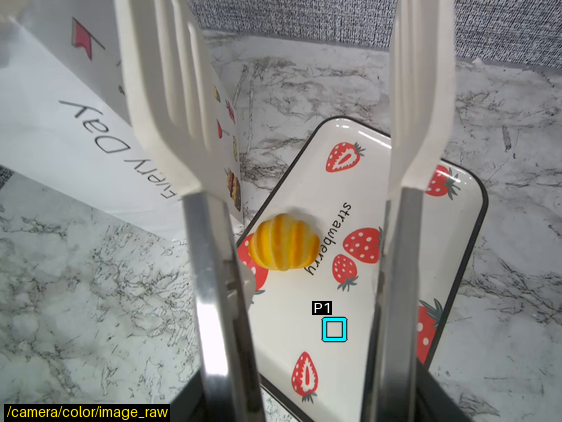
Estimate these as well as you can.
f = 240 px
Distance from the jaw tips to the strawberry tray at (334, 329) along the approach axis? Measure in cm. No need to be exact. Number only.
13
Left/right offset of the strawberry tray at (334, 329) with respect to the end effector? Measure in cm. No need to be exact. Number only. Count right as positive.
3
